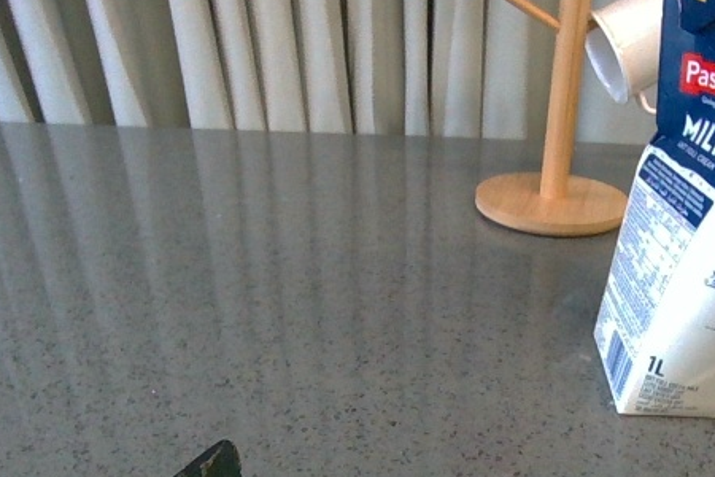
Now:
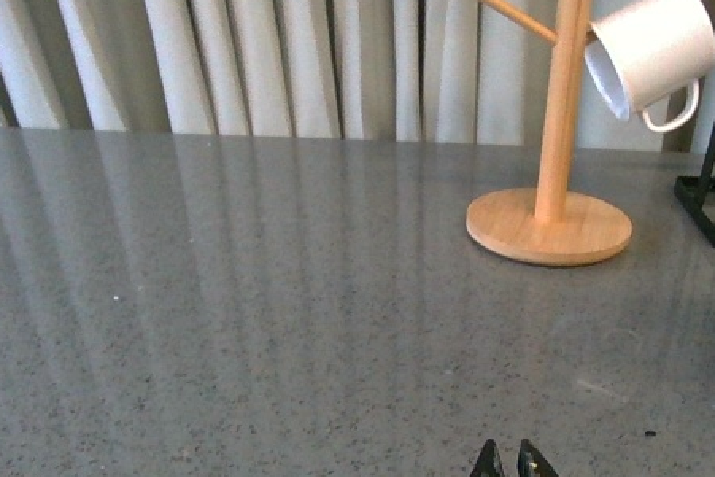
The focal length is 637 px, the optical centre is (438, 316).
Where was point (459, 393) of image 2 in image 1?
[476, 336]
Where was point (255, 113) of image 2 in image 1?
[271, 110]
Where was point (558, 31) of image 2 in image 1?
[561, 18]
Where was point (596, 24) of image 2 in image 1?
[597, 13]
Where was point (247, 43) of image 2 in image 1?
[264, 42]
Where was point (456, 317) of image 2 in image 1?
[470, 277]
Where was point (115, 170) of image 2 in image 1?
[140, 159]
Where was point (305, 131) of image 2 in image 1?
[319, 126]
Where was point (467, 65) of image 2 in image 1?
[473, 63]
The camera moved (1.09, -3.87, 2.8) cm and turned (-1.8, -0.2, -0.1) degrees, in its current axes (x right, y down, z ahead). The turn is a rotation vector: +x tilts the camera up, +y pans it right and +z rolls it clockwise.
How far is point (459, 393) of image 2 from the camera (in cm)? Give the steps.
Same point in image 1: (476, 336)
Lens distortion: small
Corrected for the turn = (476, 336) rotated by (1.8, 0.2, 0.1) degrees = (478, 316)
Parallax in y = 316 - 393 = -77 px
Pixels from centre = 316 - 316 = 0 px
Depth = (focal length * move down - pixels from centre * move ahead) / parallax = (637 * (-3.87) - 0 * 2.8) / (-77) = (-2465.19 - 0) / (-77) = -2465.19 / (-77) = 32.0 cm
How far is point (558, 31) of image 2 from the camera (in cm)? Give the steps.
Same point in image 1: (561, 18)
Lens distortion: small
Corrected for the turn = (561, 18) rotated by (1.8, 0.2, 0.1) degrees = (566, -7)
Parallax in y = -7 - 31 = -38 px
Pixels from centre = -7 - 316 = -323 px
Depth = (focal length * move down - pixels from centre * move ahead) / parallax = (637 * (-3.87) - (-323) * 2.8) / (-38) = (-2465.19 - (-904.4)) / (-38) = -1560.79 / (-38) = 41.1 cm
